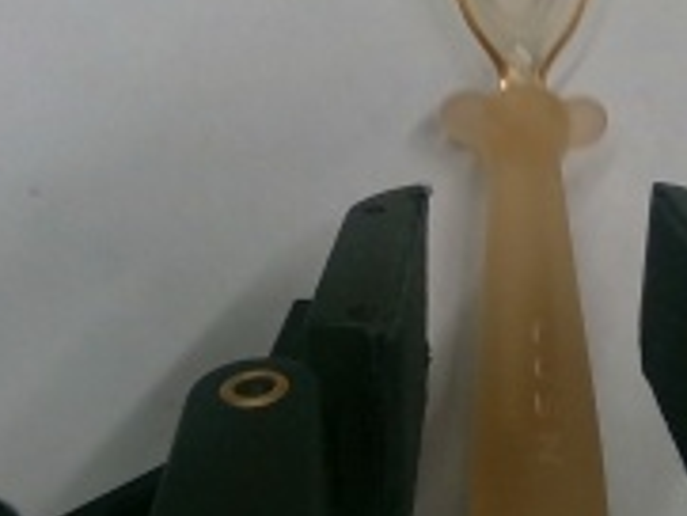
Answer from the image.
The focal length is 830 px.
[request] Tell me the distance from the viewpoint to the translucent orange spoon @ column 537, row 373. (Unit: m) Round it.
[reply] approximately 0.10m
[request] Find which of point column 396, row 17 and point column 89, row 339 lies farther from the camera.
[reply] point column 396, row 17
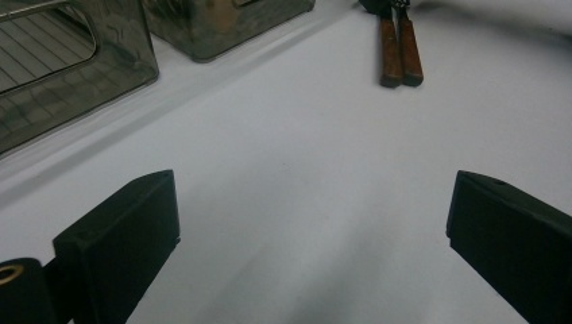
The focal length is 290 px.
[request] Tell me the distance from the viewpoint to the knife handles @ column 399, row 51. (Unit: m) Round it.
[reply] approximately 0.24m
[request] Find which of point column 479, row 33 and point column 565, row 184 lies farther from the camera.
[reply] point column 479, row 33
